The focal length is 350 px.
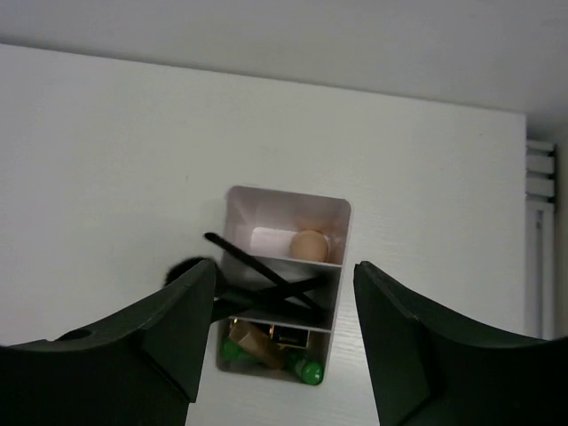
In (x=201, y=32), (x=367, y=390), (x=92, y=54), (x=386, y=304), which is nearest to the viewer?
(x=386, y=304)

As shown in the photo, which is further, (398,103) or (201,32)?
(398,103)

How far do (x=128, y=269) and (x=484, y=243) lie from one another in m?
0.389

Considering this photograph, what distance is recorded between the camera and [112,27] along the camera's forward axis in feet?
1.285

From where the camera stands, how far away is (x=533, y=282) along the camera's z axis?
379 millimetres

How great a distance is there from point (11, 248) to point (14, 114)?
168 millimetres

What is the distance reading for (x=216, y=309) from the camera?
0.886 feet

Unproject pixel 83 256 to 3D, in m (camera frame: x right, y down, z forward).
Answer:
(-0.230, 0.043, 0.385)

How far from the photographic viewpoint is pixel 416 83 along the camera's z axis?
39.6cm

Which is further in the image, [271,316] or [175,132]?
[175,132]

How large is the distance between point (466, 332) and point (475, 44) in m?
0.348

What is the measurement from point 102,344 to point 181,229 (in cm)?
33.6

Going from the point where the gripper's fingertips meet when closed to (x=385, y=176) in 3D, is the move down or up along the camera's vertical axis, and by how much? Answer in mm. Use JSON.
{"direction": "up", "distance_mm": 68}

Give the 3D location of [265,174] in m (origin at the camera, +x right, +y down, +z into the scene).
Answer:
(-0.028, -0.049, 0.401)

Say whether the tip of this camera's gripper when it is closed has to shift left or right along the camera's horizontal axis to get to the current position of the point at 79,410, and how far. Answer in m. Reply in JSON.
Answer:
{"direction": "left", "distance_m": 0.032}

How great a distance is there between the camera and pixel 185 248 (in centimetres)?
38.4

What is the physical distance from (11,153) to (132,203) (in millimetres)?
169

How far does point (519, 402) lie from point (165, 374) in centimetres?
7.7

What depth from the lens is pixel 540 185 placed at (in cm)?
40.8

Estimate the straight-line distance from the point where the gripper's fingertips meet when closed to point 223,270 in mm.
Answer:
151

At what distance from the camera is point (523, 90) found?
377 mm

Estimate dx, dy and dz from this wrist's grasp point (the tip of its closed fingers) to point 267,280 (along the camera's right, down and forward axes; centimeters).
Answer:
(-1.8, 3.6, 16.9)

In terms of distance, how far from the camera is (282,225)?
1.162 ft

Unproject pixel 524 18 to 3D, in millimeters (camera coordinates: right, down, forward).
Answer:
(200, -170, 295)

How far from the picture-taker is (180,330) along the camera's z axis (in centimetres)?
10.1

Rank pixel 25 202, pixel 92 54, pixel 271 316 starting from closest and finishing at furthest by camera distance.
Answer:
pixel 271 316, pixel 25 202, pixel 92 54
